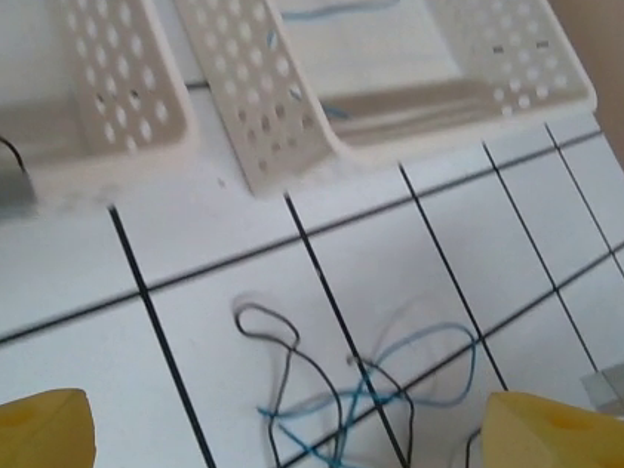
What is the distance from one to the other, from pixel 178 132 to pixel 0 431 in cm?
15.3

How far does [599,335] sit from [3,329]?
1.361 ft

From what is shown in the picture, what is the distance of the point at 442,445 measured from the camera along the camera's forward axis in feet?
1.108

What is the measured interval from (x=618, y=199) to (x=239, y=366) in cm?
42.6

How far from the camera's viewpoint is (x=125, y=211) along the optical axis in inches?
10.81

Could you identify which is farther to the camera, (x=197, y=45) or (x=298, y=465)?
(x=197, y=45)

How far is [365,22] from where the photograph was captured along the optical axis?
1.386 feet

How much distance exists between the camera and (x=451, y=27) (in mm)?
471

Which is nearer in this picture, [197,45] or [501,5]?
[197,45]

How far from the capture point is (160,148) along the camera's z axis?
7.90 inches

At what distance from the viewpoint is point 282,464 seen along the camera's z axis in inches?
11.01

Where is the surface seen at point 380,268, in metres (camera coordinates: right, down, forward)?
(0.040, 0.020, 0.355)

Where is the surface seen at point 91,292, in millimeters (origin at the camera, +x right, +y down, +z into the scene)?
(-97, 26, 254)

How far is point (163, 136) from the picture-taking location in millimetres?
221

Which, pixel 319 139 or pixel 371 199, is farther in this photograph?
pixel 371 199

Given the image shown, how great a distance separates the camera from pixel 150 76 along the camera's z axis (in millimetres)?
225

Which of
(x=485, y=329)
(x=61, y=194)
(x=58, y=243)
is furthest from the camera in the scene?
(x=485, y=329)

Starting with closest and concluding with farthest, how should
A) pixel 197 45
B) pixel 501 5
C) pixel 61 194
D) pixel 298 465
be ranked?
pixel 61 194, pixel 298 465, pixel 197 45, pixel 501 5

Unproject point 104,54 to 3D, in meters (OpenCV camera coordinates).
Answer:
(-0.092, -0.080, 0.252)

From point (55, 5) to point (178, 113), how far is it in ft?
0.385

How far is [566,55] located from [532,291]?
167 mm

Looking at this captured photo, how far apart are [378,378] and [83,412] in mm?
253

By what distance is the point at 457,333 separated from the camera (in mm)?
374
